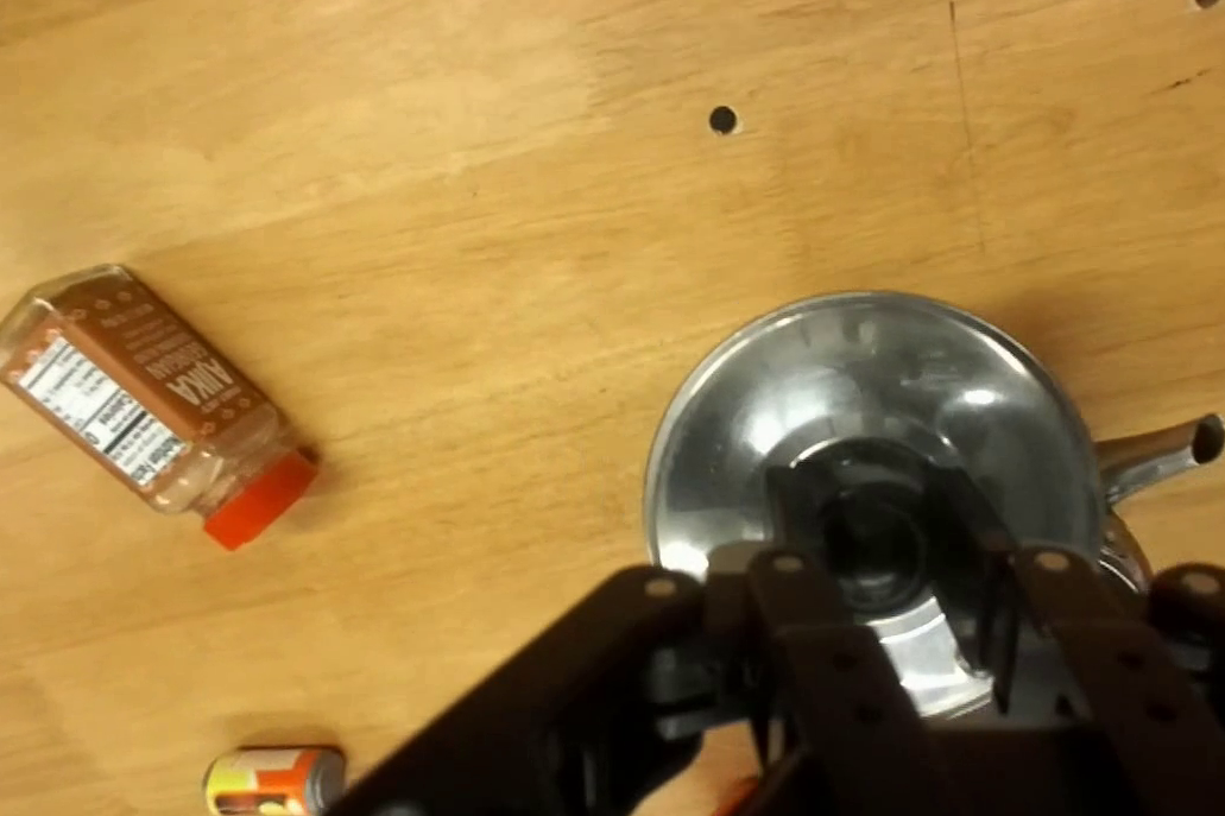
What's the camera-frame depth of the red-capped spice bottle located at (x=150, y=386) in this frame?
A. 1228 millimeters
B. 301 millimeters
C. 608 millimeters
B

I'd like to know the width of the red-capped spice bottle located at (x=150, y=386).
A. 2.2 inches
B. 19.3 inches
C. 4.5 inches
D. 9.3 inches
A

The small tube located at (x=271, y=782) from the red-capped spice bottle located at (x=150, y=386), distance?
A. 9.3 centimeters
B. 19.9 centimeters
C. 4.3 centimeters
B

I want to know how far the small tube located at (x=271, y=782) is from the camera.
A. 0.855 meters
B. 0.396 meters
B

